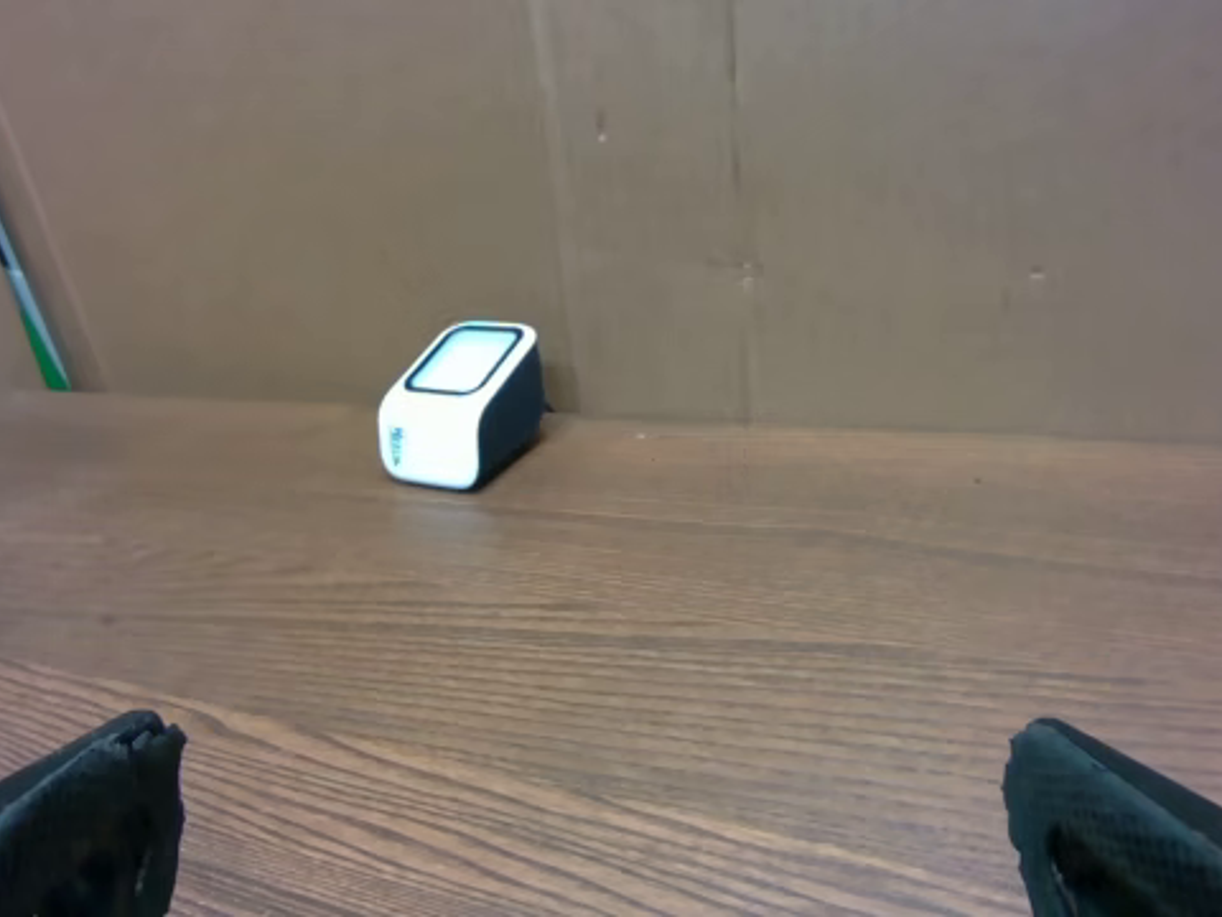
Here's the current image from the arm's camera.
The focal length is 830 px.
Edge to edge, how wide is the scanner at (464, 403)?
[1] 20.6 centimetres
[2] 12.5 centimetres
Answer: [2]
